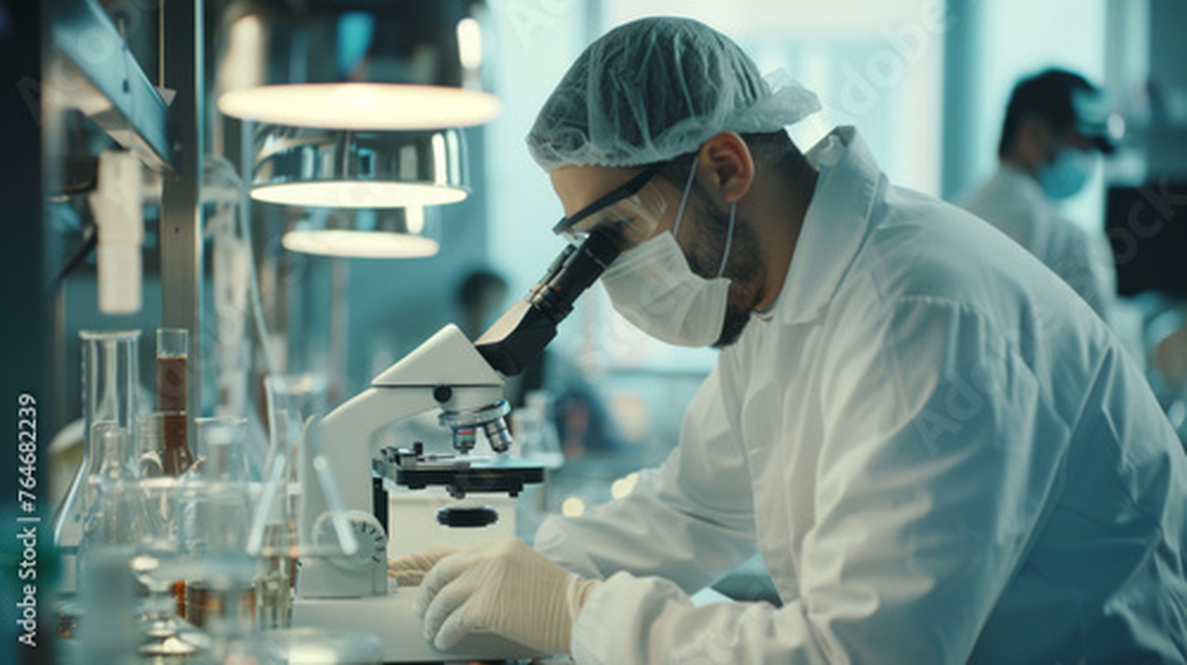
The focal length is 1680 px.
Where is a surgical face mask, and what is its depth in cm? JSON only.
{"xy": [670, 288], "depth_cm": 166.2}
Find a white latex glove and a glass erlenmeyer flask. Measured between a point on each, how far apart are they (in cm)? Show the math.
White latex glove: at (502, 597), depth: about 149.3 cm
Glass erlenmeyer flask: at (293, 492), depth: about 133.9 cm
Offset in the image plane: about 19.1 cm
Depth offset = 149.3 - 133.9 = 15.4 cm
Straight-line distance = sqrt(offset in the image plane^2 + depth offset^2) = sqrt(19.1^2 + 15.4^2) = 24.5 cm
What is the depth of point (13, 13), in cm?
101.0
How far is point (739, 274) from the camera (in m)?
1.672
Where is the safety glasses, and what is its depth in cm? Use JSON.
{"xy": [618, 212], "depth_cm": 164.3}
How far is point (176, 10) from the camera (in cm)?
174.0
